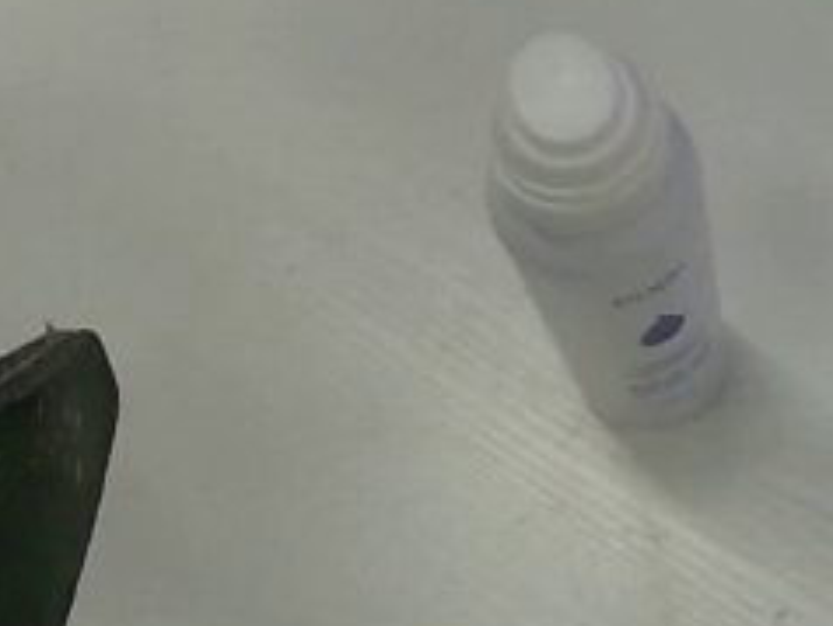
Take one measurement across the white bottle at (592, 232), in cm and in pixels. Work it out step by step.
Actual size ≈ 4.0 cm
Opposite edges: (506, 246), (706, 214)
Size in the image = sqrt((706 - 506)^2 + (246 - 214)^2) = 203 px
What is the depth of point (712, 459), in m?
0.362
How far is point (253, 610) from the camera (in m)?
0.367
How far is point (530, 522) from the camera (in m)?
0.364
